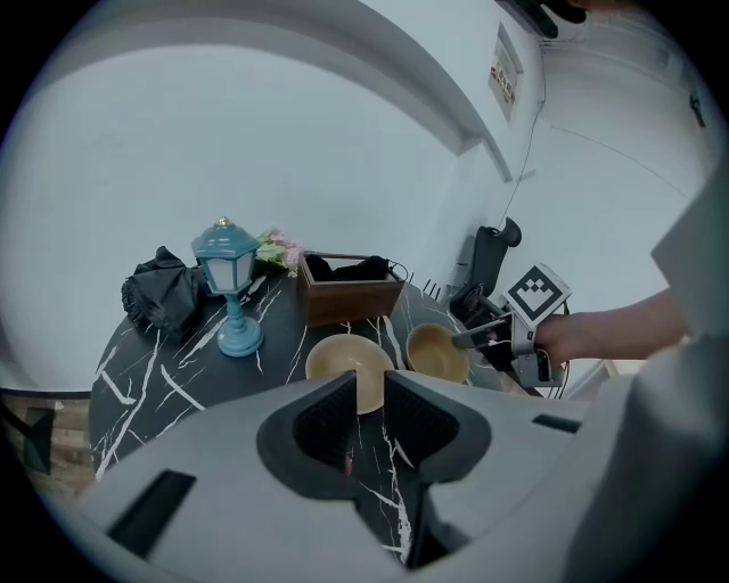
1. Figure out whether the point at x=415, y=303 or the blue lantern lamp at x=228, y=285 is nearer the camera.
blue lantern lamp at x=228, y=285
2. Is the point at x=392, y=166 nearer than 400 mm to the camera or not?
no
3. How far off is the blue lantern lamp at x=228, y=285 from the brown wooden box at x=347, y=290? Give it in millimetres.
184
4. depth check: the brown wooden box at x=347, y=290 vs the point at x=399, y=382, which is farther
brown wooden box at x=347, y=290
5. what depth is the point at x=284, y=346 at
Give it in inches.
10.1
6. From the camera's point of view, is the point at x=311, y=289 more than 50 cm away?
no
